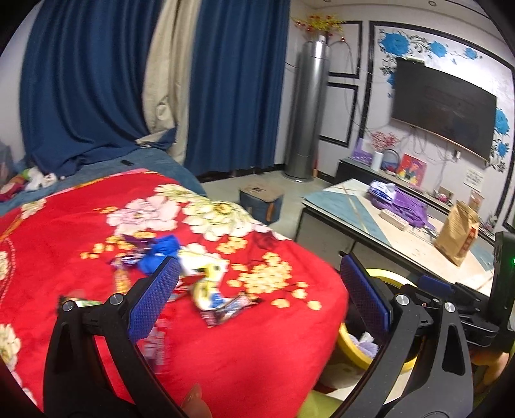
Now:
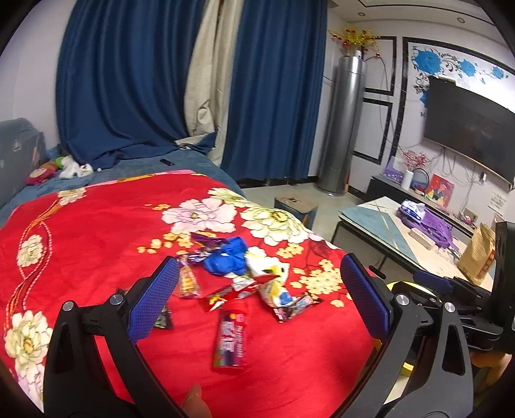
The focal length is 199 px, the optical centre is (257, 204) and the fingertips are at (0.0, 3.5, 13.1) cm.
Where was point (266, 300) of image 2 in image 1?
[195, 303]
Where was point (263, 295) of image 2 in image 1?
[193, 297]
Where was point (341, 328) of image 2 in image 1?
[284, 332]
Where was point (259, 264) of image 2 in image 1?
[192, 262]
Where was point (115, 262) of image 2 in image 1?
[63, 270]
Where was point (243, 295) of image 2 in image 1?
[173, 297]
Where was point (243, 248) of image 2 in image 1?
[176, 246]
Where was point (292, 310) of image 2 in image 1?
[222, 313]
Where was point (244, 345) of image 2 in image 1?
[166, 352]
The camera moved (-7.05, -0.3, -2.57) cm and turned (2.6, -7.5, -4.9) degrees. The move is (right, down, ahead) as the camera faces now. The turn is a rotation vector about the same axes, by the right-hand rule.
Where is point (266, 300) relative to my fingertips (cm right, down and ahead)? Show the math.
In image 1: (195, 303)
Lens distortion: too large to triangulate
Depth ≈ 24.3 cm
Right of the camera ≈ 1.2 cm
Down from the camera ≈ 12.8 cm
From the fingertips = (right, down, depth) - fingertips = (1.2, 12.8, 24.3) - (0.0, 3.5, 13.1) = (1.2, 9.3, 11.2) cm
Between the fingers? no
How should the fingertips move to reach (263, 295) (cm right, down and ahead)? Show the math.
In image 1: (193, 297)
Lens distortion: too large to triangulate
Depth ≈ 25.0 cm
Right of the camera ≈ 0.8 cm
Down from the camera ≈ 12.4 cm
From the fingertips = (right, down, depth) - fingertips = (0.8, 12.4, 25.0) - (0.0, 3.5, 13.1) = (0.8, 8.9, 11.9) cm
Between the fingers? no
